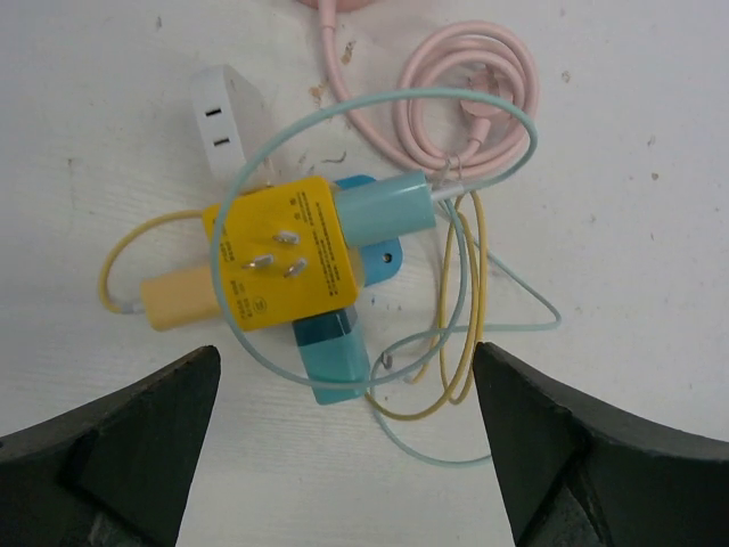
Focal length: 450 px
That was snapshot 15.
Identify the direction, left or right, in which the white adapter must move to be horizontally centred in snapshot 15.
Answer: right
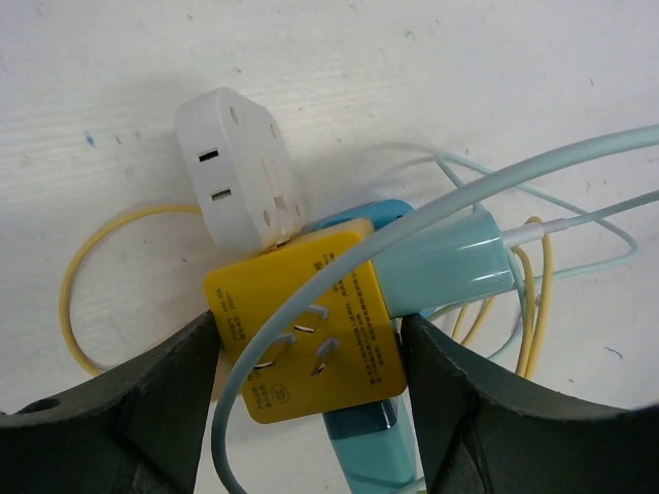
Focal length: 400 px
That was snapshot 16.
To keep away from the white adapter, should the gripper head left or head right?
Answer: right
